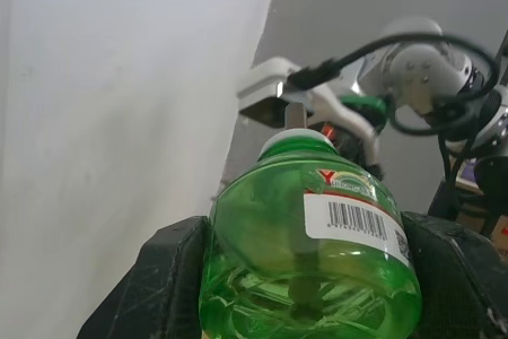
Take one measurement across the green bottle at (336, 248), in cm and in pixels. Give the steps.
Actual size ≈ 3.9 cm
Edge pixels: (207, 248), (408, 248)
Size in the image = 408 − 207 = 201 px
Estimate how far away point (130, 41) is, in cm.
30.5
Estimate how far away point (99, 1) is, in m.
0.25
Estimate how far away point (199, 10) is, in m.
0.41
